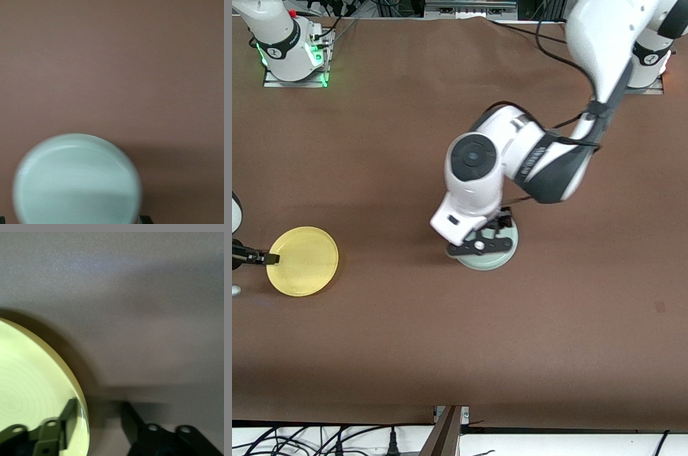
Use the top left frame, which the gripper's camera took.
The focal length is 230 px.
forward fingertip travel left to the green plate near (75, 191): 6 inches.
